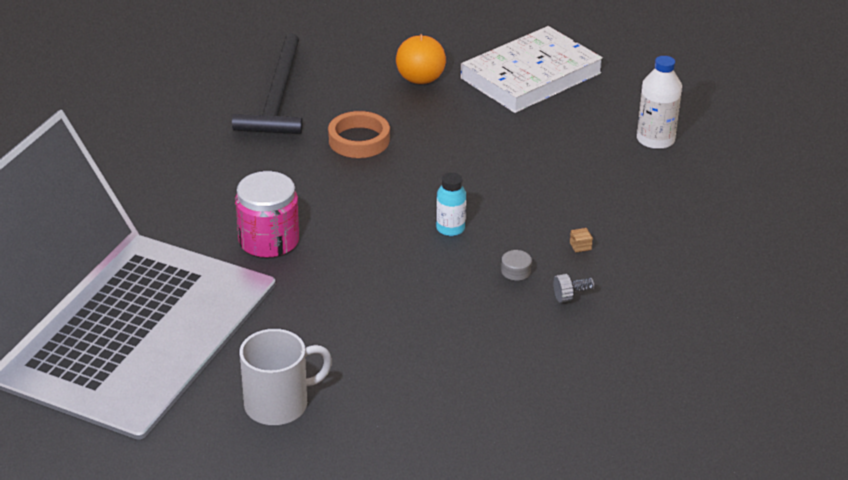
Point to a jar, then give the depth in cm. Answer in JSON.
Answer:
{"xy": [267, 214], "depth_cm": 224.8}

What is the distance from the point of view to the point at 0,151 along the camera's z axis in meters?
2.505

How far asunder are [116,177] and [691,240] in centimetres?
88.2

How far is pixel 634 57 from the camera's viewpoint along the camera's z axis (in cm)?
275.2

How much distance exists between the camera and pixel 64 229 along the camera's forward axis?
2209mm

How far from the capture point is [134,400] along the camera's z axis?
2043 mm

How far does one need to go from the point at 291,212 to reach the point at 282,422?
36.4cm

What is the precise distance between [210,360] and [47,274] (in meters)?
0.263

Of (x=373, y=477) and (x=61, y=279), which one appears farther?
(x=61, y=279)

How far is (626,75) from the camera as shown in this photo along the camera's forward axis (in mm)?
2705

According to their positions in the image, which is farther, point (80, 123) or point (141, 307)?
point (80, 123)

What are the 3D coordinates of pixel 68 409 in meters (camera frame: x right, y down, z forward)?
(-0.455, 0.217, 2.030)

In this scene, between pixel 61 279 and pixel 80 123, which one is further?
pixel 80 123

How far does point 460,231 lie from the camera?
2.348 meters

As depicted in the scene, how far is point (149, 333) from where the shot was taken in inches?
84.51

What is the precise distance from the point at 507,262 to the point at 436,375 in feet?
0.774

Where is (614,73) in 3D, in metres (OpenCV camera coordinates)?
(0.325, -0.284, 2.709)

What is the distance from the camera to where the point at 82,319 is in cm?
216.6
